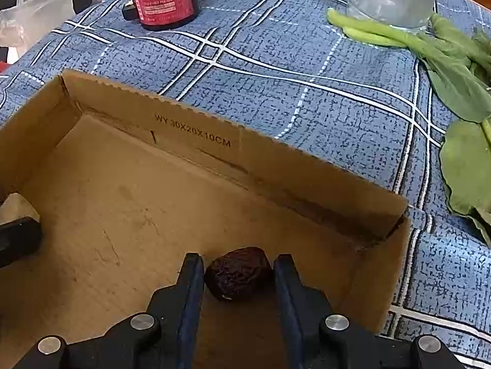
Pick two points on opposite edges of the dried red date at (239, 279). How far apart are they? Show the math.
Actual size ≈ 1.9 cm
Edges: (227, 253), (248, 296)
Size in the image = sqrt((248 - 227)^2 + (296 - 253)^2) = 48 px
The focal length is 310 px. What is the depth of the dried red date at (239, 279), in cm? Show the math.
Distance from the camera = focal length * actual size / size in the image = 310 * 1.9 / 48 = 12.3 cm
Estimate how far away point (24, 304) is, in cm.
12.3
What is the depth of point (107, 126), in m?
0.18
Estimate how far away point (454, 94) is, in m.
0.17
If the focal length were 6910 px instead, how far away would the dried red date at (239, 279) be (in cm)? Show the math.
Distance from the camera = focal length * actual size / size in the image = 6910 * 1.9 / 48 = 273.5 cm
